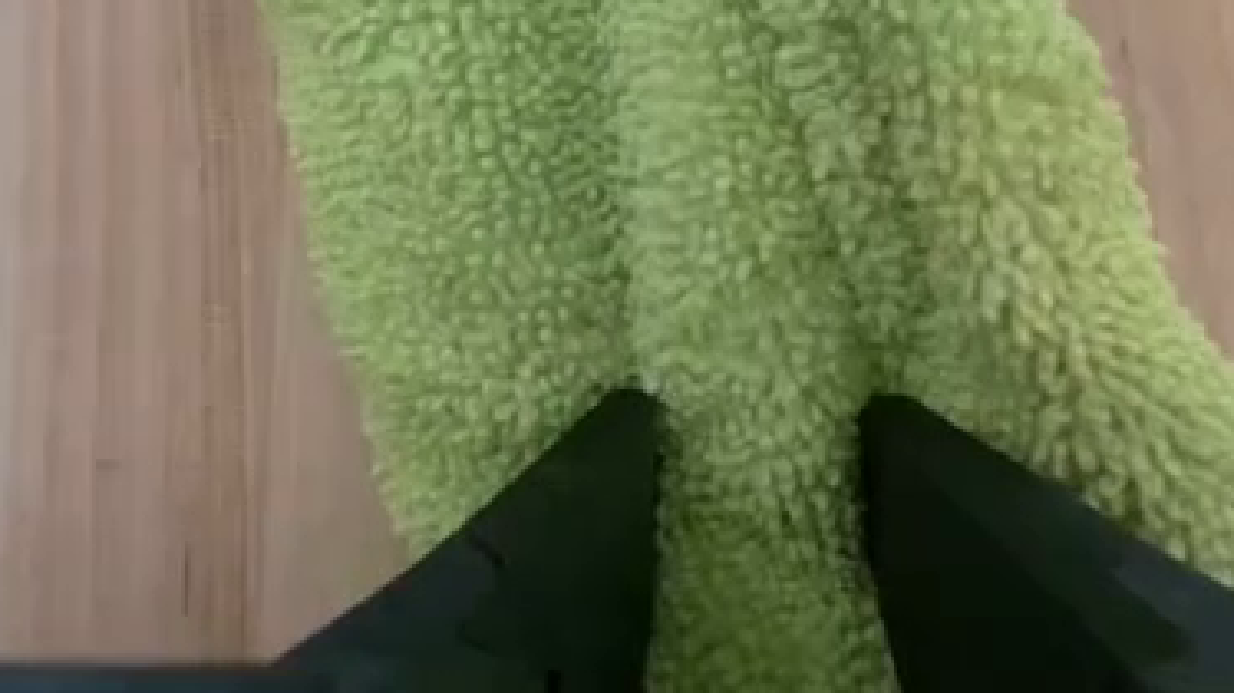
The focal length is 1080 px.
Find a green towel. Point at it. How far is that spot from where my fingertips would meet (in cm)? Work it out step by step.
Where the fingertips would meet: at (785, 446), depth ≈ 10.9 cm
Green towel: at (757, 341), depth ≈ 10.6 cm
Ahead = object depth − fingertip depth = 10.6 − 10.9 = -0.3 cm
Right of the fingertips ≈ -0.3 cm
Down from the fingertips ≈ -1.1 cm
Distance = √(ahead² + right² + down²) = √((-0.3)² + (-0.3)² + (-1.1)²) = 1.2 cm
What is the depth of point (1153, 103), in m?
0.132
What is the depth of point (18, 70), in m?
0.123
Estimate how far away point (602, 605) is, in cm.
7.2
